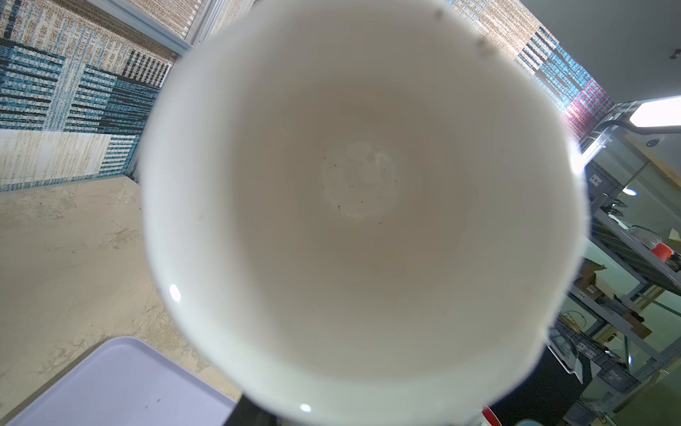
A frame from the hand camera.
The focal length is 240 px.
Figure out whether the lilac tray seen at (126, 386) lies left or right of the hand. left
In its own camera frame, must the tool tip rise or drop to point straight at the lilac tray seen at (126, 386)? down
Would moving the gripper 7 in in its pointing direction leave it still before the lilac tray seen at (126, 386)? No
